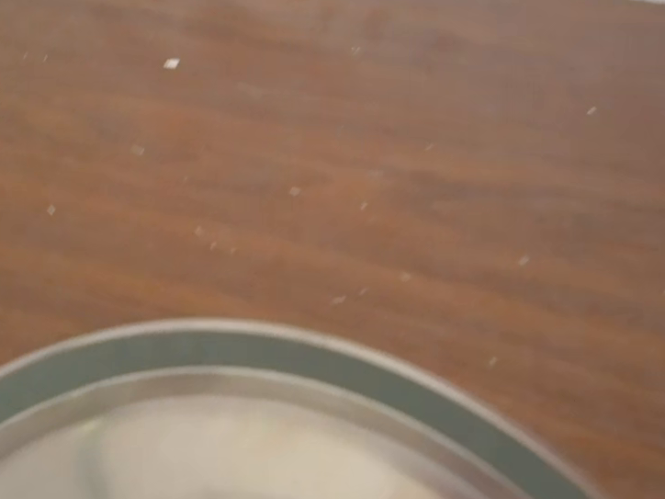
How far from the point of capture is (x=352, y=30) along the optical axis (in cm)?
38.0

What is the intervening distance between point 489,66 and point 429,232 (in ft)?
0.47

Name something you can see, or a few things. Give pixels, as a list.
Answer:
- flat steel lid (216, 447)

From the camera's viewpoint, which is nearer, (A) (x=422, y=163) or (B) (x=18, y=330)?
(B) (x=18, y=330)

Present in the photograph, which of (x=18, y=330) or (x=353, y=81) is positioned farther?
(x=353, y=81)

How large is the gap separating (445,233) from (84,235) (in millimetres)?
147

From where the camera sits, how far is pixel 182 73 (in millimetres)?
322

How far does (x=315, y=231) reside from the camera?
26.3 cm

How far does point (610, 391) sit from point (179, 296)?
14.5 centimetres

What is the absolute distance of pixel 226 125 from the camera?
0.978 feet

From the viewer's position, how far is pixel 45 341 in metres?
0.20

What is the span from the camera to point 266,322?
0.743 ft

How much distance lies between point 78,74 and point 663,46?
1.092ft

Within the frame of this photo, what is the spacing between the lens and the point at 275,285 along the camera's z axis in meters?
0.24

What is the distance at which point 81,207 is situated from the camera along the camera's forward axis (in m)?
0.24

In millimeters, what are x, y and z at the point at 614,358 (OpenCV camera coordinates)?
(89, 34, 250)

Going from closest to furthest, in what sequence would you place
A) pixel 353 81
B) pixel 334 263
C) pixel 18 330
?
pixel 18 330, pixel 334 263, pixel 353 81

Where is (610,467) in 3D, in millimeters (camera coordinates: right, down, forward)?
(78, 61, 221)
